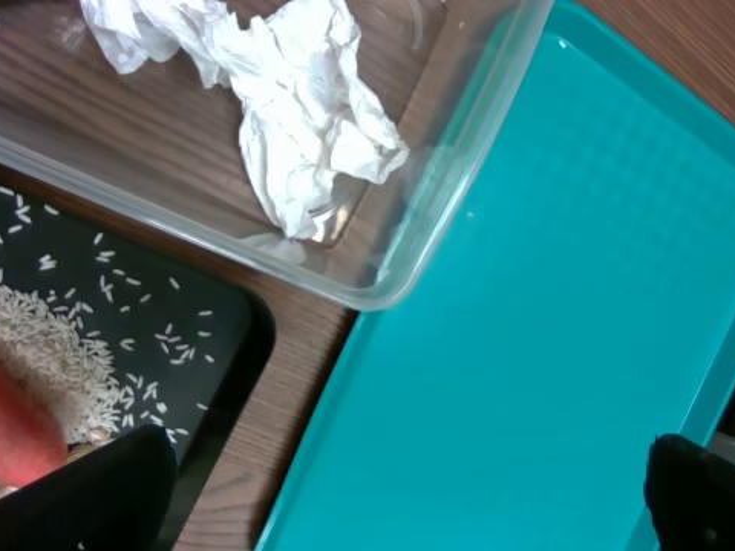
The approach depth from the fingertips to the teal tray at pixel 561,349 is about 21.8 cm.
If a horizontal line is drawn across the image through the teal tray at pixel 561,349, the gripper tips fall below it.
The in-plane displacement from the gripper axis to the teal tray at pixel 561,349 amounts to 10.4 cm right and 12.5 cm down.
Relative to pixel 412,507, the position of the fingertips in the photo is higher.
